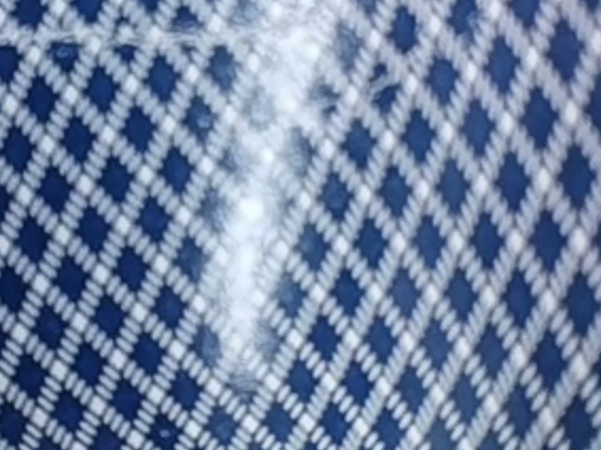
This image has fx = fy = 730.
Measured in 3D, the distance from the point at (264, 22) to the point at (15, 132) is 1.8cm.
From where the picture was taken, the point at (35, 147) is about 4.6cm away.
By my estimate, the point at (139, 206) is 4.8cm from the camera.
